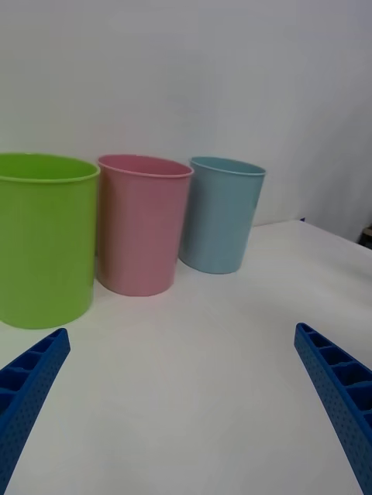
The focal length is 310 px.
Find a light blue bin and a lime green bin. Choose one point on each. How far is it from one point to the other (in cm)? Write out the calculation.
Light blue bin: pixel (222, 216), depth: about 58.0 cm
Lime green bin: pixel (43, 240), depth: about 37.4 cm
Gap in the image plane: about 25.0 cm
Depth gap = 58.0 - 37.4 = 20.6 cm
Total distance = sqrt(gap in the image plane^2 + depth gap^2) = sqrt(25.0^2 + 20.6^2) = 32.4 cm
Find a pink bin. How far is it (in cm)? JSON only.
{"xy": [140, 227], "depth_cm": 46.7}
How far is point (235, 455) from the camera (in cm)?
30.6
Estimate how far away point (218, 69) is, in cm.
61.4
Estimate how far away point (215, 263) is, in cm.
62.5
